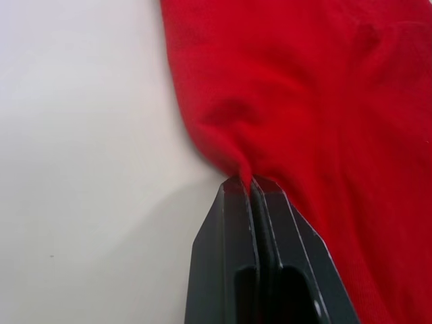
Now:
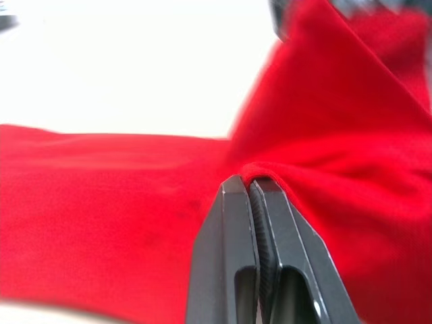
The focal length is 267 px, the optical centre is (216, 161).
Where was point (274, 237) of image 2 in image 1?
on the gripper
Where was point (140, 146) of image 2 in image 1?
out of view
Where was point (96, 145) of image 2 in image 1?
out of view
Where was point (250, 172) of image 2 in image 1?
moved
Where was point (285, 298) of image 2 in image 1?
on the gripper
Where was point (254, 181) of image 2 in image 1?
on the gripper
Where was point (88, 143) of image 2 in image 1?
out of view
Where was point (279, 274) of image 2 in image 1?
on the gripper
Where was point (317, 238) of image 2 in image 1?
on the gripper
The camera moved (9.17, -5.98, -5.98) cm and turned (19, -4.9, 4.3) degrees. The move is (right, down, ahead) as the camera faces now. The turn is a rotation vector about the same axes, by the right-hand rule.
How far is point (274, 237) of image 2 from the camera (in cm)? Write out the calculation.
Same point in image 1: it moves with the camera, so can't triangulate
Estimated depth ≈ 6.2 cm
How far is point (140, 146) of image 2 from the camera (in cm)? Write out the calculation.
Same point in image 1: out of view, so can't triangulate
Estimated depth ≈ 22.7 cm
